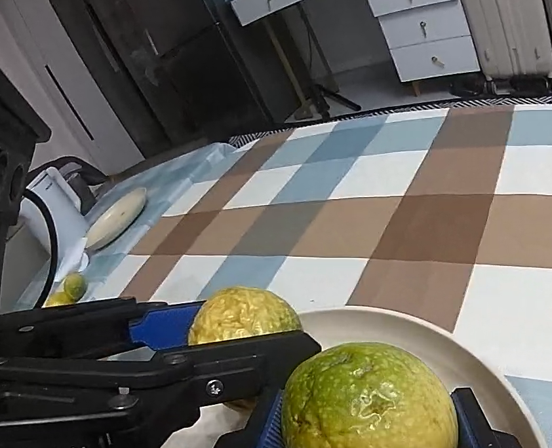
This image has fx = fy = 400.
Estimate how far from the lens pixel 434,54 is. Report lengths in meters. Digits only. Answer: 1.432
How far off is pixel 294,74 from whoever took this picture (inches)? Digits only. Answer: 81.6
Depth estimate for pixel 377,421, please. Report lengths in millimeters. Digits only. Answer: 83
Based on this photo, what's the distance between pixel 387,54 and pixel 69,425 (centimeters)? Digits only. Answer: 221.7
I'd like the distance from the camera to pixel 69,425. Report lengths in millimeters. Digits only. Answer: 74
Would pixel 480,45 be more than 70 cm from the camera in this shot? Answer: Yes
